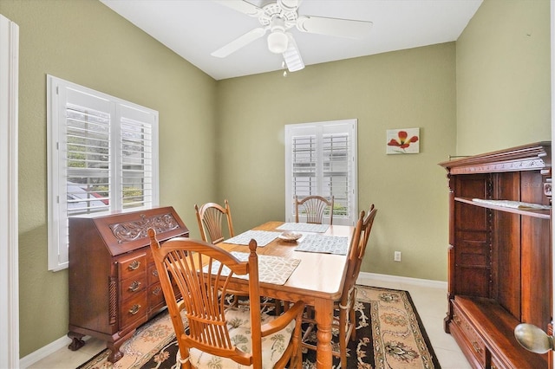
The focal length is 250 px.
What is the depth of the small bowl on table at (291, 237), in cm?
201.0
